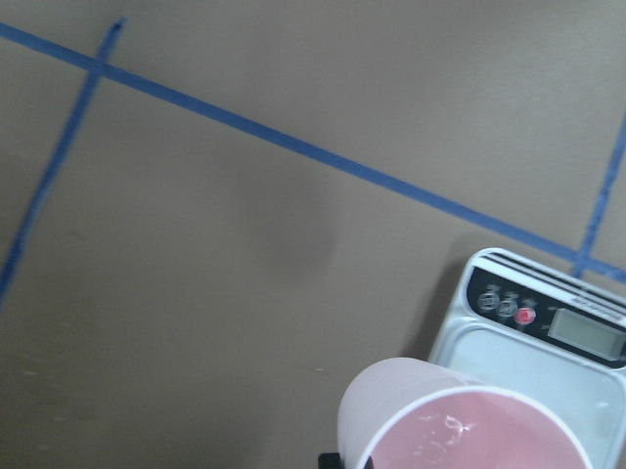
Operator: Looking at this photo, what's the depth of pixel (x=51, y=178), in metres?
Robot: approximately 0.335 metres
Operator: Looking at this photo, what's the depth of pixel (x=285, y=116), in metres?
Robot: approximately 0.347 metres
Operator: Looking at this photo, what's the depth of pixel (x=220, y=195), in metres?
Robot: approximately 0.343 metres
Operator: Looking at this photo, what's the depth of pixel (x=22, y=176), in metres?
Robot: approximately 0.334 metres
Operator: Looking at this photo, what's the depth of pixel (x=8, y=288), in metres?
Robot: approximately 0.332 metres
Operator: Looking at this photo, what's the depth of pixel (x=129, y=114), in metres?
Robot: approximately 0.340 metres
